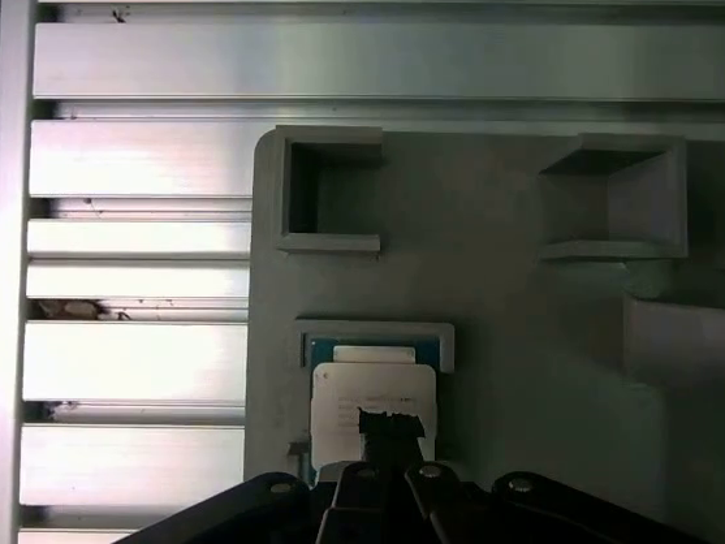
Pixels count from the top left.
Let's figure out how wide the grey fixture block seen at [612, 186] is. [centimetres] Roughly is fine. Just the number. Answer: 5
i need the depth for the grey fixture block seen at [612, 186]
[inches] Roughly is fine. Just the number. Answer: 7
